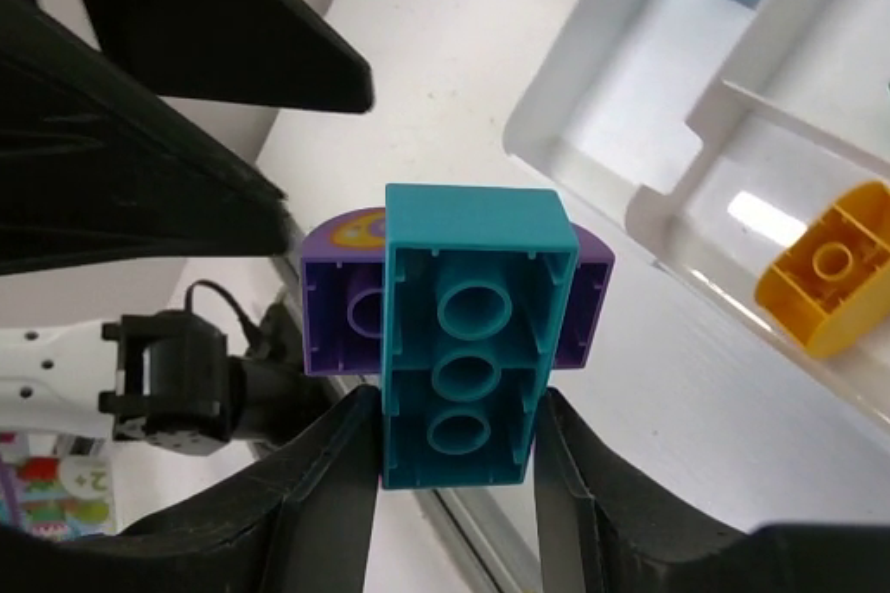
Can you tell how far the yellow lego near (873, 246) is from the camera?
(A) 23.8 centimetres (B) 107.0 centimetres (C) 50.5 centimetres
(A)
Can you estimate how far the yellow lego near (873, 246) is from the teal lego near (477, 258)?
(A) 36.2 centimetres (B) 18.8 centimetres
(B)
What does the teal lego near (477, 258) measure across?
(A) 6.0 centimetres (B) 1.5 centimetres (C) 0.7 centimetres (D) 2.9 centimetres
(D)
